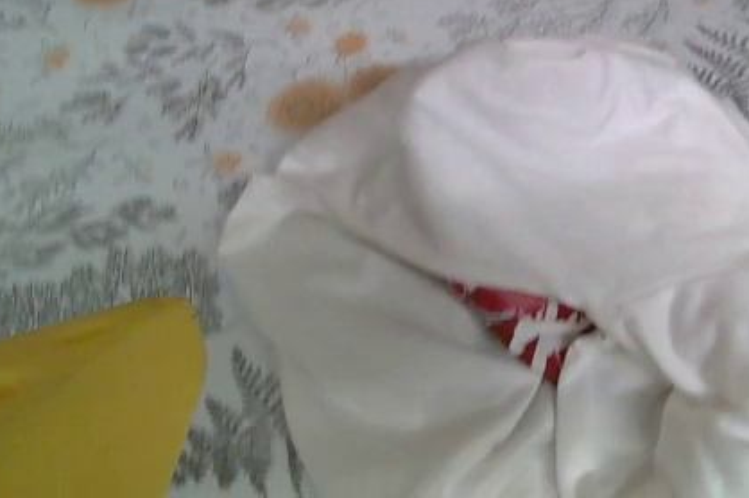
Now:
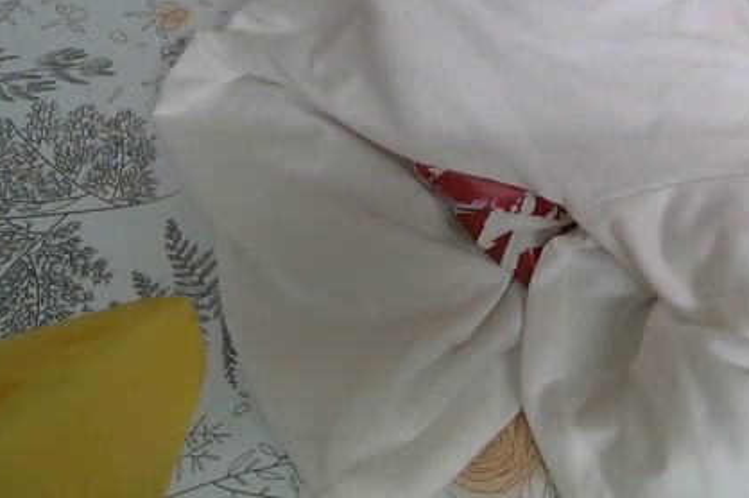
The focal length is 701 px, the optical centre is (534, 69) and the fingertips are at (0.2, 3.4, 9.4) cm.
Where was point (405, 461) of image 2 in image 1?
out of view
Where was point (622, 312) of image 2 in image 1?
[643, 404]
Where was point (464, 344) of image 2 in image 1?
[505, 444]
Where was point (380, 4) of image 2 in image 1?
[414, 145]
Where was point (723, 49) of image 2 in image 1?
[708, 161]
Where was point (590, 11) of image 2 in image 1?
[592, 138]
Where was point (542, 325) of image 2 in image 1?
[571, 420]
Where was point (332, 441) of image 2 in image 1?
out of view
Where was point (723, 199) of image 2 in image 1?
[719, 294]
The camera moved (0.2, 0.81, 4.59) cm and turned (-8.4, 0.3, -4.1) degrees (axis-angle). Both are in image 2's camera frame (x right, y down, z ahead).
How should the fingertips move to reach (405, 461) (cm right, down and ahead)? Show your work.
In image 1: out of view, so can't triangulate
Estimated depth ~ 21.5 cm
Right of the camera ~ -4.0 cm
Down from the camera ~ 12.2 cm
Offset = (right, down, depth) - fingertips = (-4.0, 12.2, 21.5) - (0.2, 3.4, 9.4) = (-4.2, 8.8, 12.1) cm
Would the fingertips close on that exact spot? no
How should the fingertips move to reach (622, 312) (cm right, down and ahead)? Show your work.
In image 1: (643, 404)
Lens distortion: small, but the parallax is too slight for a reliable depth
Estimated depth ~ 25.1 cm
Right of the camera = (x - centre x) * depth / focal length = (622 - 534) * 25.1 / 701 = 3.2 cm
Down from the camera = (y - centre y) * depth / focal length = (312 - 69) * 25.1 / 701 = 8.7 cm
Offset = (right, down, depth) - fingertips = (3.2, 8.7, 25.1) - (0.2, 3.4, 9.4) = (3.0, 5.3, 15.7) cm
Would the fingertips close on that exact spot? no
